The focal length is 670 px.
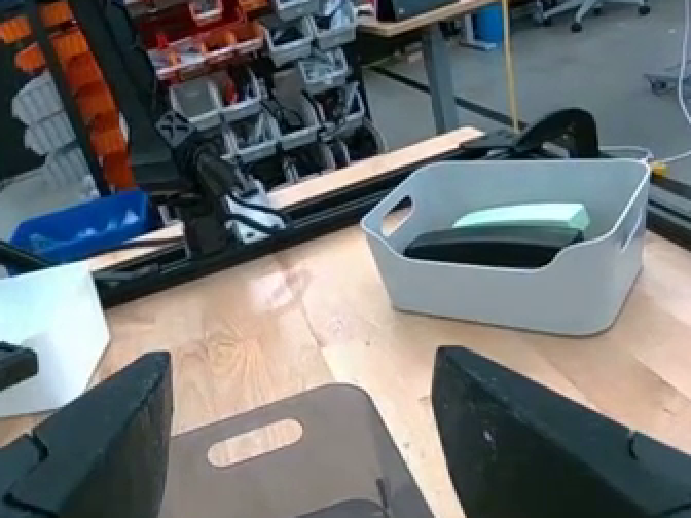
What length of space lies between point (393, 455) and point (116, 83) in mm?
457

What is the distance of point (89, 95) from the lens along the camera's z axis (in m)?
2.506

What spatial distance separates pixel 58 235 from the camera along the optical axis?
7.433ft

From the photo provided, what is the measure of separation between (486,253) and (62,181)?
2.543 meters

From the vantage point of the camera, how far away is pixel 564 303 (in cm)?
50.4

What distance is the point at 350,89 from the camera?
8.040 feet

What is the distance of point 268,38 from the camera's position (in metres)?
2.267

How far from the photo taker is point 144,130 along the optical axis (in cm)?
64.9

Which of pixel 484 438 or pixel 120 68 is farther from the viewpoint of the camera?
pixel 120 68

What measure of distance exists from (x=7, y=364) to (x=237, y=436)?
177 millimetres

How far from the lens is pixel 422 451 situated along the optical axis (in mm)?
444

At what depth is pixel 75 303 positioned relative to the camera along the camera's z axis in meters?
0.581

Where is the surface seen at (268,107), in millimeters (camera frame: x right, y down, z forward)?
(-283, -542, 2373)

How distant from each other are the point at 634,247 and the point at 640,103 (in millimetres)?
3078

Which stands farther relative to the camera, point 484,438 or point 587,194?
point 587,194

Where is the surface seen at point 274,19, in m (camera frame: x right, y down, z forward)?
(-0.248, -0.817, 2.257)

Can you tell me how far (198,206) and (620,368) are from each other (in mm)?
441

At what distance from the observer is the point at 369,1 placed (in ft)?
7.882

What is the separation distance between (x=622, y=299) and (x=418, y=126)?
121.53 inches

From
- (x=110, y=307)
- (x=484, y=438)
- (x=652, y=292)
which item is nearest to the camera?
(x=484, y=438)

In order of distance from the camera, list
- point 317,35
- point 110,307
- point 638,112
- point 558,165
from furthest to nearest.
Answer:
point 638,112, point 317,35, point 110,307, point 558,165

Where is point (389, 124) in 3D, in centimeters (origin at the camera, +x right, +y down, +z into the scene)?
(21.8, -71.9, 364.0)
